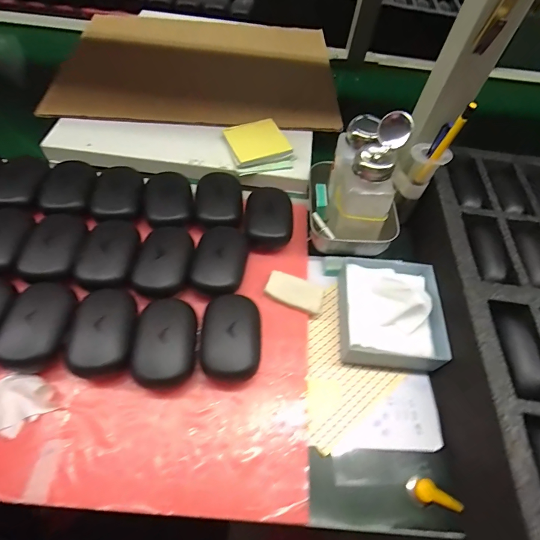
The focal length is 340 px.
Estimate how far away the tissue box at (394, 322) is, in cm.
36.8
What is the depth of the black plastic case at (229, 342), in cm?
33.7
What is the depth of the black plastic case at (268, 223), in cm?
41.7
